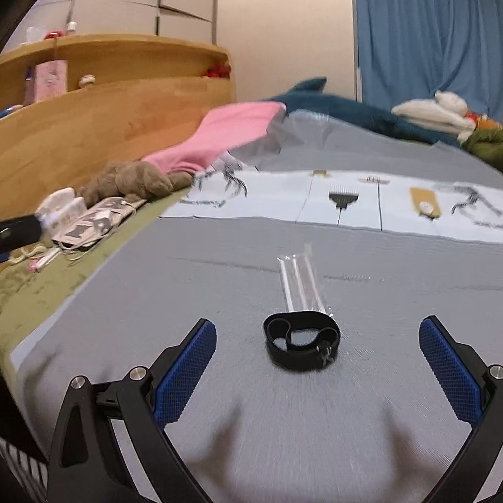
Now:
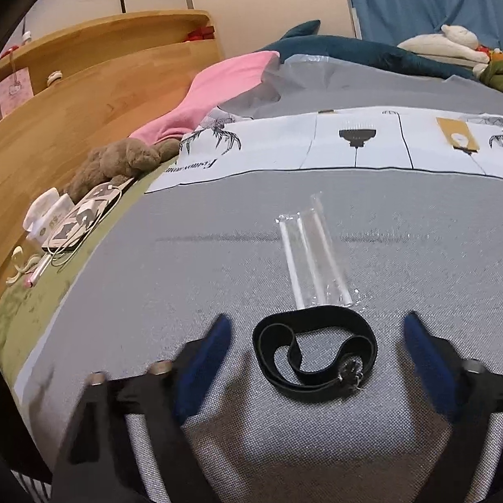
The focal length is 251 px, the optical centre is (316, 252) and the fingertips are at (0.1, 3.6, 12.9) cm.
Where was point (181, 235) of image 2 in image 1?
[197, 258]
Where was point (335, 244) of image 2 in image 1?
[318, 279]
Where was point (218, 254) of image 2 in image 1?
[230, 276]
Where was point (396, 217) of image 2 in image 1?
[364, 264]
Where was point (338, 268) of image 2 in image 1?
[319, 293]
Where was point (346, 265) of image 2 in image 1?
[324, 292]
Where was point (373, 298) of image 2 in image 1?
[340, 313]
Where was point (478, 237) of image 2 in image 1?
[422, 282]
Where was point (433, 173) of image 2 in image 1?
[397, 235]
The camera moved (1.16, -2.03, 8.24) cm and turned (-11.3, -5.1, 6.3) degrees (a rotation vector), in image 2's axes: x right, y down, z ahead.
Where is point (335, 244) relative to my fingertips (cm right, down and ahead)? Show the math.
Same point in image 1: (318, 279)
Lens distortion: small
With the camera's turn undone = (318, 279) rotated by (11.3, 5.1, -6.3) degrees = (341, 228)
Parallax in y = 228 − 244 = -16 px
Pixels from centre = 228 − 252 = -24 px
Depth = (focal length × move down − pixels from centre × move ahead) / parallax = (251 × (-2.03) − (-24) × 8.24) / (-16) = (-509.53 − (-197.76)) / (-16) = -311.77 / (-16) = 19.5 cm
Right of the camera = (x − centre x) × depth / focal length = (335 − 316) × 19.5 / 251 = 1.5 cm
Down from the camera = (y − centre y) × depth / focal length = (244 − 252) × 19.5 / 251 = -0.6 cm
From the fingertips = (right, down, depth) − fingertips = (1.5, -0.6, 19.5) − (0.1, 3.6, 12.9) = (1.4, -4.2, 6.6) cm
Would closing now pinch that exact spot? no
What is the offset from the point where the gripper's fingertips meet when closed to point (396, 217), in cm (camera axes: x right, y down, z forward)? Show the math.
Same point in image 1: (364, 264)
Lens distortion: too large to triangulate
Depth ≈ 20.2 cm
Right of the camera ≈ 6.7 cm
Down from the camera ≈ -3.0 cm
From the fingertips = (right, down, depth) − fingertips = (6.7, -3.0, 20.2) − (0.1, 3.6, 12.9) = (6.6, -6.6, 7.3) cm
Would closing now pinch that exact spot? no
